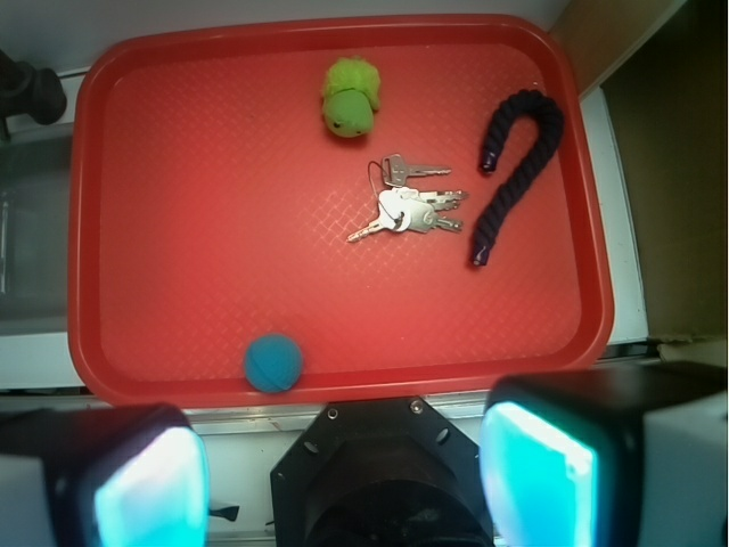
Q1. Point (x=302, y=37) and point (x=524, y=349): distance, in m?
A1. Approximately 0.31 metres.

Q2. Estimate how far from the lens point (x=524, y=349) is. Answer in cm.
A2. Approximately 28 centimetres.

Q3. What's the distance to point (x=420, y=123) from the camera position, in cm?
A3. Approximately 30 centimetres.

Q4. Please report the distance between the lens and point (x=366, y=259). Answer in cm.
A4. Approximately 29 centimetres.

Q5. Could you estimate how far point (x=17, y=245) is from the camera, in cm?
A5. Approximately 29 centimetres.

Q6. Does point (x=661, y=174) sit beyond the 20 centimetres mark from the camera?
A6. Yes.

